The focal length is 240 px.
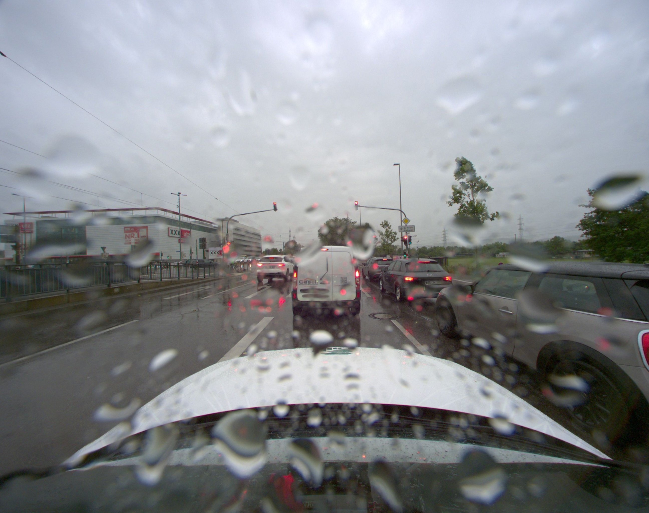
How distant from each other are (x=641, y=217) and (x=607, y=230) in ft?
9.15

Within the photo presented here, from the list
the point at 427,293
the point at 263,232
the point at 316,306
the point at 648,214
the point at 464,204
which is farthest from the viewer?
the point at 648,214

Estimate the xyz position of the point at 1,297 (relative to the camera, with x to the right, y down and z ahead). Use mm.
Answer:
(-8450, 1076, 6271)

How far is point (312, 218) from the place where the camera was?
19.3 feet

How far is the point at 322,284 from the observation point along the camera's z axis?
5.88 m

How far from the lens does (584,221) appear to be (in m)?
31.1

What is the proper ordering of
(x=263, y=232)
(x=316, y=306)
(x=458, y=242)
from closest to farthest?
(x=316, y=306)
(x=263, y=232)
(x=458, y=242)

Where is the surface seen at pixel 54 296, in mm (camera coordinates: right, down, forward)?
(-8272, 1222, 7321)

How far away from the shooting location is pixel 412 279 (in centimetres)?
760

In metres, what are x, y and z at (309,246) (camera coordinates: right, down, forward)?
(-0.48, -0.20, 6.01)

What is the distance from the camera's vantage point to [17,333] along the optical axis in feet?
21.1

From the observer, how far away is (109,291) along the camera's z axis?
9167 millimetres

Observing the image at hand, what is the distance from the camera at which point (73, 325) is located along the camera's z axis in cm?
787

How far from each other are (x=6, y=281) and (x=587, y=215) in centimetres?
4863

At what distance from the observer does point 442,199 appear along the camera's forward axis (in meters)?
21.7

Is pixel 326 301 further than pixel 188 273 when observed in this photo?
No

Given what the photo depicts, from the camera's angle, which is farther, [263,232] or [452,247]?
[452,247]

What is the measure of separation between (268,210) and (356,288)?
19.1 meters

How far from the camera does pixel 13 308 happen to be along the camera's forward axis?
6.35 metres

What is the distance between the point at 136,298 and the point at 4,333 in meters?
3.52

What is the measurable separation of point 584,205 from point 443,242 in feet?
80.9

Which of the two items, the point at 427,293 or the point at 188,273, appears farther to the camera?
the point at 188,273

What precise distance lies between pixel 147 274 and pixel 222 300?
11957 mm
